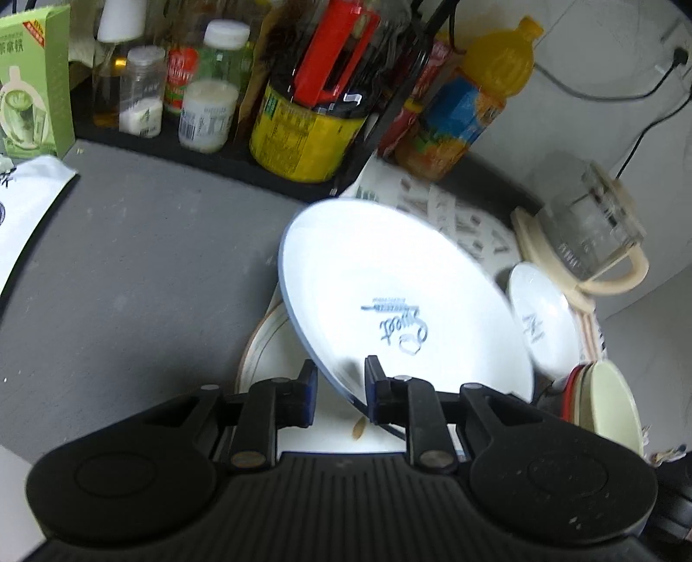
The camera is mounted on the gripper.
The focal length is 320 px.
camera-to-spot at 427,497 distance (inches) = 1.9
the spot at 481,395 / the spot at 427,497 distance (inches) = 1.9
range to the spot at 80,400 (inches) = 6.0
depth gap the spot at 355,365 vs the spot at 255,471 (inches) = 4.6
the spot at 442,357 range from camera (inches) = 8.1
